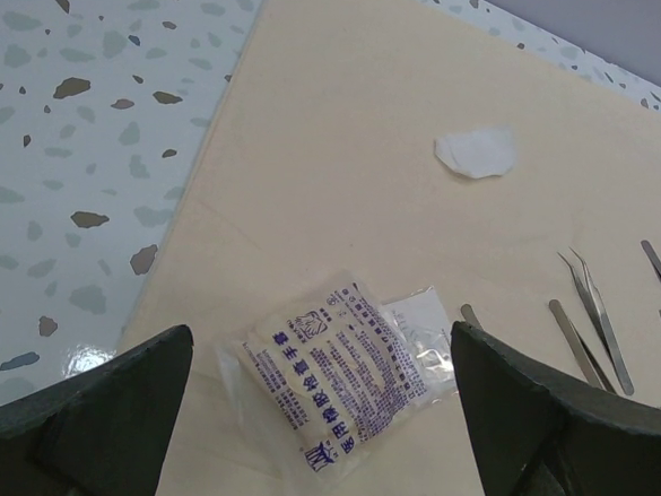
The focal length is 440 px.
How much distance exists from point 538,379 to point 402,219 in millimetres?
235

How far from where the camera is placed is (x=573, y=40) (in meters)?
0.521

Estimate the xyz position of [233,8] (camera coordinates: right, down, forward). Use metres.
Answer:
(-0.081, -0.199, 0.371)

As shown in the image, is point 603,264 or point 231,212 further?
point 603,264

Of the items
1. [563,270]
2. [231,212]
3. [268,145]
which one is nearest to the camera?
[231,212]

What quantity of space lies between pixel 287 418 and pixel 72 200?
176mm

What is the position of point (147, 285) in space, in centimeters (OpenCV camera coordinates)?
(-10.2, 2.1, 24.9)

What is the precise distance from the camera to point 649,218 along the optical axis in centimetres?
41.2

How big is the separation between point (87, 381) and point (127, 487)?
0.090 ft

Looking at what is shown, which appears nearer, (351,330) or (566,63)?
(351,330)

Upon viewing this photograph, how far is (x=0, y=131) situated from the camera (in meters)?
0.267

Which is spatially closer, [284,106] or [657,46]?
[284,106]

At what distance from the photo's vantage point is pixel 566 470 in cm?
7.3

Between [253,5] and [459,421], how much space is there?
0.365m

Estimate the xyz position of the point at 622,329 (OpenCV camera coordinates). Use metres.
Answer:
(0.233, 0.065, 0.339)

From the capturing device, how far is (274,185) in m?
0.302

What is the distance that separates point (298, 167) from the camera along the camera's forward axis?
0.315m

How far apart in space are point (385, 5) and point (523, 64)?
0.160 meters

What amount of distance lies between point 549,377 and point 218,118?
28.2 centimetres

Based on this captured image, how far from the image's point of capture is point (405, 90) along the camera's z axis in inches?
15.19

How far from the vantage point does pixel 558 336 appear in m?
0.317

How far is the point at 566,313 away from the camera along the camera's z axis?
0.327m

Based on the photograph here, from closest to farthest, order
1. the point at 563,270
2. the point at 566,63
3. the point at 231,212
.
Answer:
the point at 231,212 → the point at 563,270 → the point at 566,63
